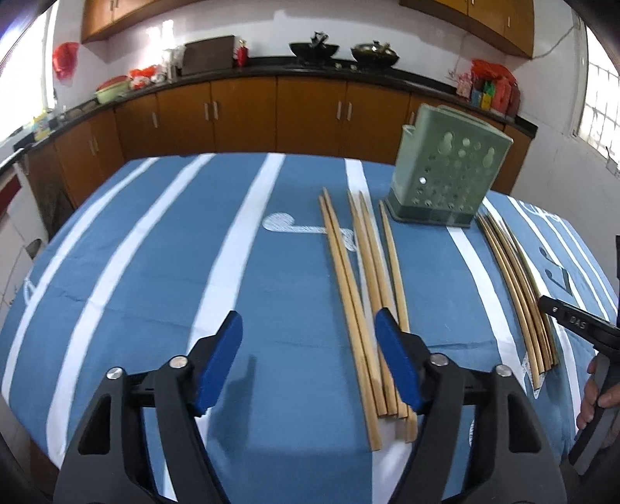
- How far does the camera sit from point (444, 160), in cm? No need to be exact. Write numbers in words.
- twenty-two centimetres
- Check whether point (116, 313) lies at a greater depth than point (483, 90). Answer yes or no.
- no
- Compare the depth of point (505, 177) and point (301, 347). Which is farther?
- point (505, 177)
